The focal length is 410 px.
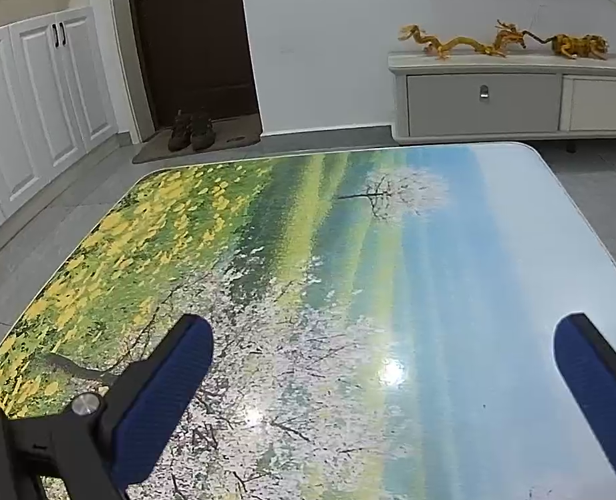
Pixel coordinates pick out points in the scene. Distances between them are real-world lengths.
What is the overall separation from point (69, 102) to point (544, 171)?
2.363 metres

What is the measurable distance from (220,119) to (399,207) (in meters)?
2.237

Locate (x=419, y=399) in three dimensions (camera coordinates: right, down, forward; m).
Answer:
(0.064, 0.093, 0.233)

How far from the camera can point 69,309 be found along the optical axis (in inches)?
14.32

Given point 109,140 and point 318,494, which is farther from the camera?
point 109,140

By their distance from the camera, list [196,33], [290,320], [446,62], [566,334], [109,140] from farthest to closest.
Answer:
1. [109,140]
2. [196,33]
3. [446,62]
4. [290,320]
5. [566,334]

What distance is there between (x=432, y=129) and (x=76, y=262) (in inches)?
49.80

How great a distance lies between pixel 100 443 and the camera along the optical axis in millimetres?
69

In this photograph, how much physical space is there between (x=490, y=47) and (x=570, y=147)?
0.546 meters

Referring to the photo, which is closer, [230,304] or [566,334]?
[566,334]

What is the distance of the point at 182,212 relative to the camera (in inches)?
19.06

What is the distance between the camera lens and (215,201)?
0.497 m

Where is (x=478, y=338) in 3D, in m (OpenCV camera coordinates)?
(0.113, 0.064, 0.259)

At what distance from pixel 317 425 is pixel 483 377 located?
10.7cm

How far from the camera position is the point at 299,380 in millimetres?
263

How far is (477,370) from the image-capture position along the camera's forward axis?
9.40 inches

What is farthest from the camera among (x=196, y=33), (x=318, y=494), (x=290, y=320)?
(x=196, y=33)

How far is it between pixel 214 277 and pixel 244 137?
1.821 m

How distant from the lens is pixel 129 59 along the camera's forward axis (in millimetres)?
2226

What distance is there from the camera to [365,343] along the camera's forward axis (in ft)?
0.912

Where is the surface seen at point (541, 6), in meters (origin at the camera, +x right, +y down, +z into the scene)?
(0.908, -0.971, 1.227)

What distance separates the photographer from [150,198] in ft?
1.760

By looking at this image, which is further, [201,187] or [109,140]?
[109,140]
